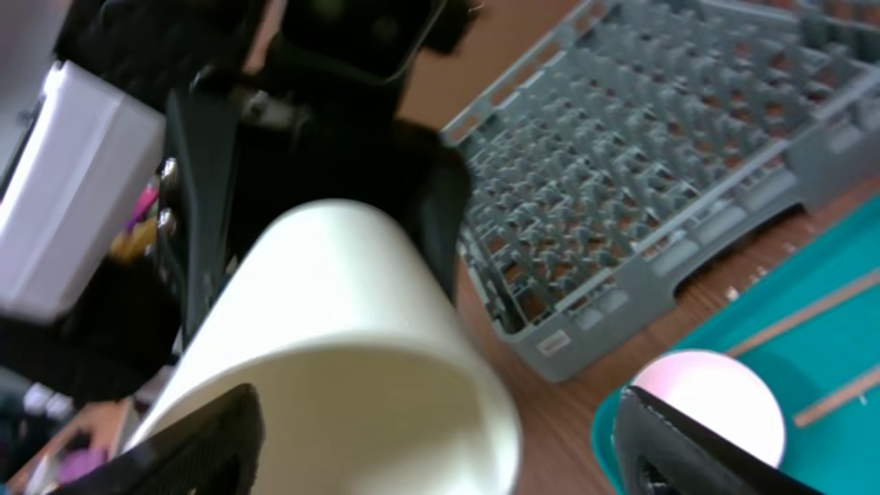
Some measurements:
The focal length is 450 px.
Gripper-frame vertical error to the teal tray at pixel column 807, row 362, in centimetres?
17.7 down
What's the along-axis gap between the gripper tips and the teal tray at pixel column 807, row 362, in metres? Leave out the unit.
0.233
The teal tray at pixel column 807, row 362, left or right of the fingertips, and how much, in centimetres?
31.7 to the right
